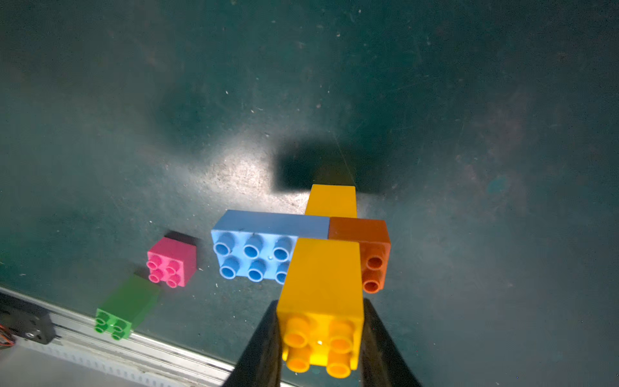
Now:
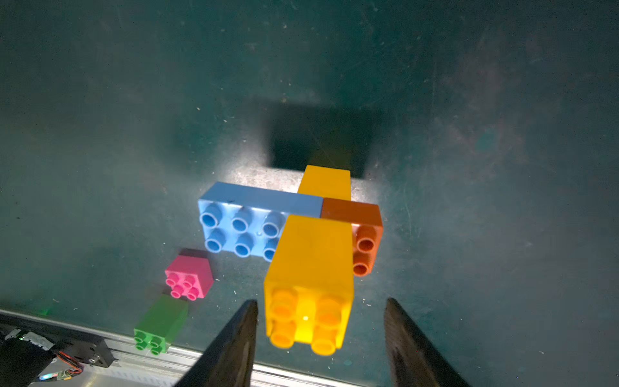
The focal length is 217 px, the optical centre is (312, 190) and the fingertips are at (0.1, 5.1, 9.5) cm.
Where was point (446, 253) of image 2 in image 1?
[436, 280]
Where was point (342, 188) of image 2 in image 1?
[348, 205]
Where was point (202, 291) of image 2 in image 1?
[184, 279]
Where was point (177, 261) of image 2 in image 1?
[162, 243]
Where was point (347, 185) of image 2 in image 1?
[352, 202]
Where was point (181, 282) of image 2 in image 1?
[163, 267]
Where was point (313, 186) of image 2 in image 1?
[319, 205]
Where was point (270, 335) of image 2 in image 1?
[286, 360]
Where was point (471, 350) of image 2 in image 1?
[436, 371]
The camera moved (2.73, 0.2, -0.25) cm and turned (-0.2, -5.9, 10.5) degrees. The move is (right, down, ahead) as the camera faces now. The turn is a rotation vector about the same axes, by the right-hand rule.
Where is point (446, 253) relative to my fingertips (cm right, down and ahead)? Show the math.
In image 1: (436, 280)
Lens distortion: small
With the camera's turn undone = (436, 280) rotated by (0.2, 5.9, -10.5) degrees = (483, 258)
Disparity in x = 483 − 446 = 37 px
Pixels from centre = 483 − 312 = 171 px
Depth = (focal length × move right − pixels from centre × move ahead) / disparity = (217 × 2.73 − 171 × (-0.25)) / 37 = (592.41 − (-42.75)) / 37 = 635.16 / 37 = 17.2 cm
Right of the camera ≈ 10.6 cm
Down from the camera ≈ 4.6 cm
From the fingertips = (right, down, depth) − fingertips = (10.6, 4.6, 17.2) − (0.1, 5.1, 9.5) = (10.5, -0.5, 7.7) cm
Between the fingers? no
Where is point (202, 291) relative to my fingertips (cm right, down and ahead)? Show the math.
In image 1: (184, 279)
Lens distortion: small
With the camera's turn undone = (184, 279) rotated by (0.2, 5.9, -10.5) degrees = (229, 293)
Disparity in x = 229 − 202 = 27 px
Pixels from centre = 229 − 312 = -83 px
Depth = (focal length × move right − pixels from centre × move ahead) / disparity = (217 × 2.73 − (-83) × (-0.25)) / 27 = (592.41 − 20.75) / 27 = 571.66 / 27 = 21.2 cm
Right of the camera ≈ -10.8 cm
Down from the camera ≈ 9.1 cm
From the fingertips = (right, down, depth) − fingertips = (-10.8, 9.1, 21.2) − (0.1, 5.1, 9.5) = (-10.9, 4.0, 11.7) cm
Between the fingers? no
